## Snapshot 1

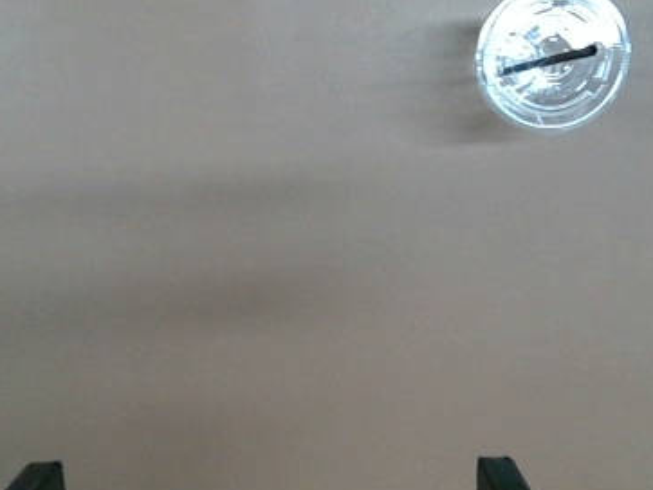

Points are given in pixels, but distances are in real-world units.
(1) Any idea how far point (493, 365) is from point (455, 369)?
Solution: 1.4 inches
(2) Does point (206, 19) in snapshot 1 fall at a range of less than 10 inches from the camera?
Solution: No
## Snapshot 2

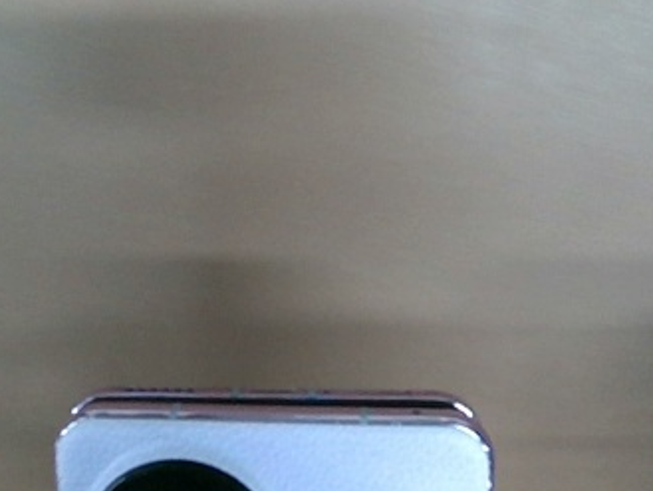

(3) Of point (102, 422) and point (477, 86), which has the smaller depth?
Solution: Point (102, 422)
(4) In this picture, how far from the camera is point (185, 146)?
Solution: 9.8 inches
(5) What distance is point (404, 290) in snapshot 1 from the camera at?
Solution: 25.0 inches
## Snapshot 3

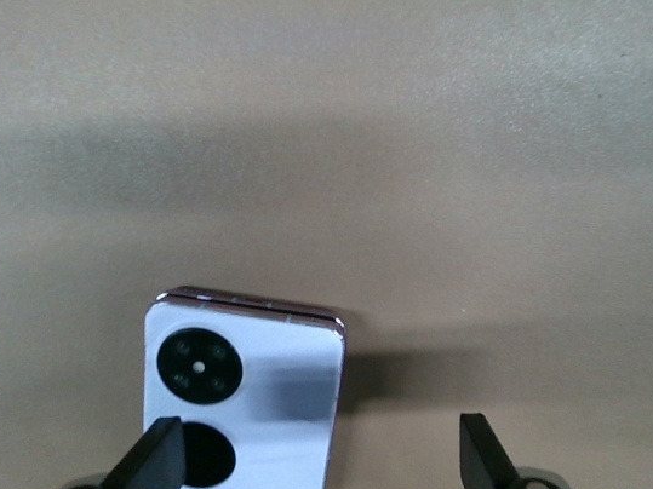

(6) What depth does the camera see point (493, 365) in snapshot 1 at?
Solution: 25.4 inches
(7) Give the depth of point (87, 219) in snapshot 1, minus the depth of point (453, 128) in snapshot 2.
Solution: 15.6 inches
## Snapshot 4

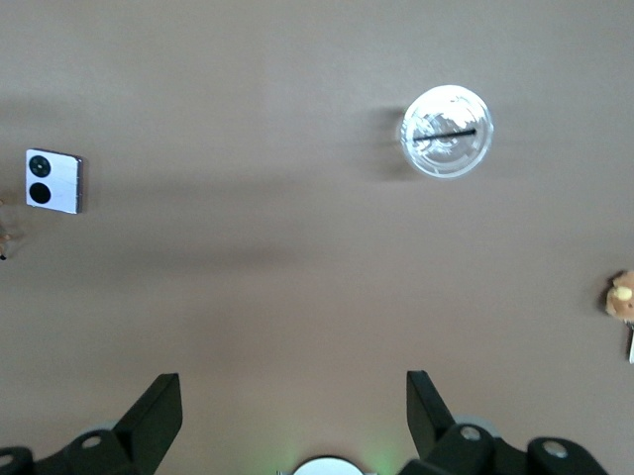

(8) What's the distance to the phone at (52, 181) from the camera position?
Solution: 22.1 inches
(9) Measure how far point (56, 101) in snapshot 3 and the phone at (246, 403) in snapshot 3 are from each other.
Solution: 5.1 inches
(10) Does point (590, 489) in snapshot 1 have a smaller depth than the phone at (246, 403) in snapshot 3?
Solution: No
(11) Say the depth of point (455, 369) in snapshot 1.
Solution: 25.5 inches
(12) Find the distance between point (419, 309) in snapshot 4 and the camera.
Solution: 24.3 inches
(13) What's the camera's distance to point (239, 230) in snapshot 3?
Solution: 6.9 inches
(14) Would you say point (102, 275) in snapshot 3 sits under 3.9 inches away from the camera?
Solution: No
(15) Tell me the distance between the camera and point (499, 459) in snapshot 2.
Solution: 10.6 inches
